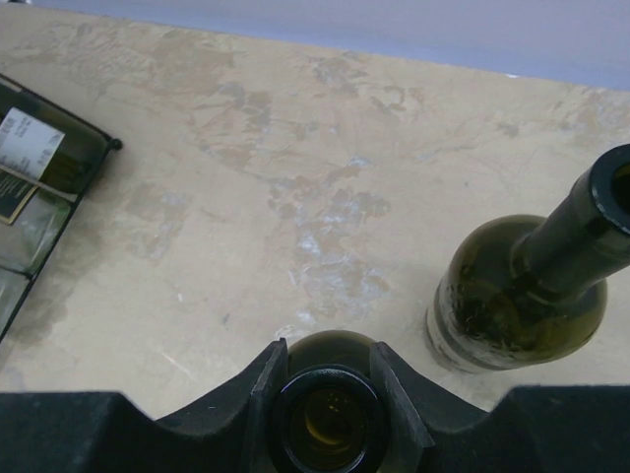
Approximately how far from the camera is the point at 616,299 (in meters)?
0.366

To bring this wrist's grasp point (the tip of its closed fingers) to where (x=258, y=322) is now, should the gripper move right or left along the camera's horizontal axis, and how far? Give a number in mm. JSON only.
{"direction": "left", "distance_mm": 58}

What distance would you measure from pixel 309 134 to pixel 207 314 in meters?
0.218

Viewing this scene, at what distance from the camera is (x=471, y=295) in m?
0.195

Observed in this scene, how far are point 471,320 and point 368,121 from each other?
1.023 feet

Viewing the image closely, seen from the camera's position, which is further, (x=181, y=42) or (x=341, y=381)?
(x=181, y=42)

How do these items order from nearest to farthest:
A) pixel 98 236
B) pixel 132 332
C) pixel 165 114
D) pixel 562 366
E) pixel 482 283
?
pixel 482 283, pixel 562 366, pixel 132 332, pixel 98 236, pixel 165 114

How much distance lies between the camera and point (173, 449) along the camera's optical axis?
0.137 ft

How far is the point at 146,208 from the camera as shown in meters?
0.470

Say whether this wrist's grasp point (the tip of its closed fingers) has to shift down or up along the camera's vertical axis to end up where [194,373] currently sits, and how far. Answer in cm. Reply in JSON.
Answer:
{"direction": "down", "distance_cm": 9.1}

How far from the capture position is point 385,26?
1.518 feet

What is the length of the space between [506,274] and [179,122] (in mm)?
426

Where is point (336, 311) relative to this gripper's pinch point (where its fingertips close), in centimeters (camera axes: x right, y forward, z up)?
(1.6, 25.6, -3.3)

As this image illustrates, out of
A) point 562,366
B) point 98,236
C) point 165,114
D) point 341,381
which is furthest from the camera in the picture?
point 165,114

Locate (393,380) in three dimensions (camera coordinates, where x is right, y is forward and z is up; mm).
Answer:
(18, 97, -33)

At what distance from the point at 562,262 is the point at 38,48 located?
677 mm

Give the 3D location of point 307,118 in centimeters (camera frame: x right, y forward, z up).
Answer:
(-0.8, 47.7, 13.1)

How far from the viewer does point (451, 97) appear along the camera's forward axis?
459 mm

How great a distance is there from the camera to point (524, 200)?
408 millimetres

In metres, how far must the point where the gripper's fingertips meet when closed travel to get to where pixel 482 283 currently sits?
0.086

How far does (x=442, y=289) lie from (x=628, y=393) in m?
0.206

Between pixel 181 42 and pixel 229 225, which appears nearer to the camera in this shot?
pixel 229 225

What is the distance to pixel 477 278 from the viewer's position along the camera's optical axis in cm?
19.3

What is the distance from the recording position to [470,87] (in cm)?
46.0

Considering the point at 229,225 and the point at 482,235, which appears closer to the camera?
the point at 482,235

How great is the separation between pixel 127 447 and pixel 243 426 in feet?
0.128

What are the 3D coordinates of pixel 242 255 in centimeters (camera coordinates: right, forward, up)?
(-7.2, 43.5, -1.9)
